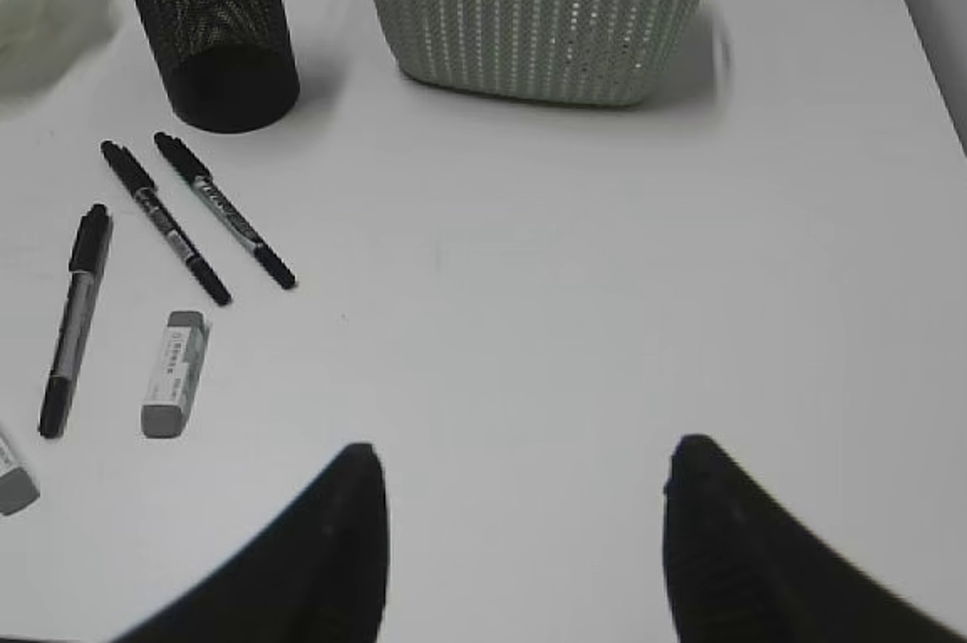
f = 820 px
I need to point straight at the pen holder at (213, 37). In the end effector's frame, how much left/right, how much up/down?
left: 16.0 cm and up: 3.5 cm
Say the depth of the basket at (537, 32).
46.3 cm
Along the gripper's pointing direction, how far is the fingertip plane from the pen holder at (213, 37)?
36.6 cm
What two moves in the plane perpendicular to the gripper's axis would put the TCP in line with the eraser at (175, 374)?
left: 15.4 cm and down: 9.4 cm
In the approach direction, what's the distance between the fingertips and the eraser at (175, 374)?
23.1 cm
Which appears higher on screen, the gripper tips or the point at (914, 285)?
the point at (914, 285)
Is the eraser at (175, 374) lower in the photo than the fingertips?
no
